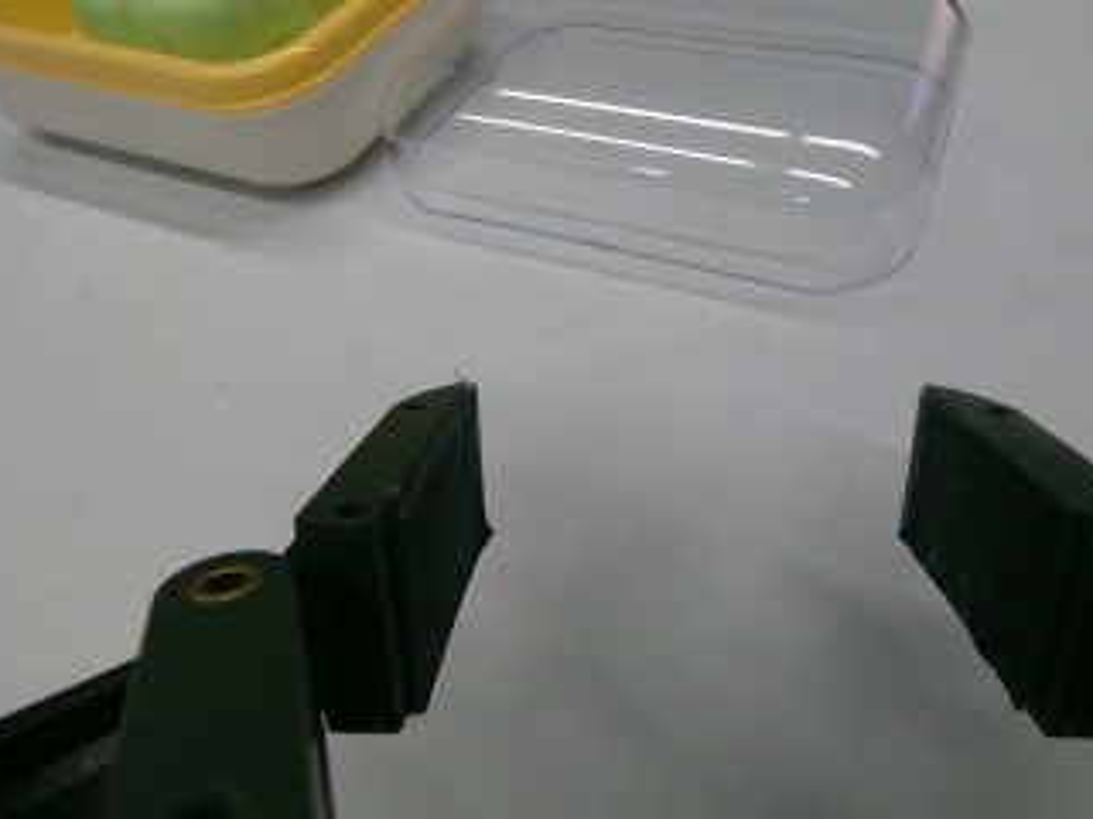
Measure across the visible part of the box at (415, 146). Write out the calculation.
Actual size ≈ 22.2 cm
Opposite edges: (97, 146), (941, 146)
Size in pixels = 941 − 97 = 844 px
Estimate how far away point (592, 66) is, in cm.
21.5
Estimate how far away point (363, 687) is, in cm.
6.9
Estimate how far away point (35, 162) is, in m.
0.21
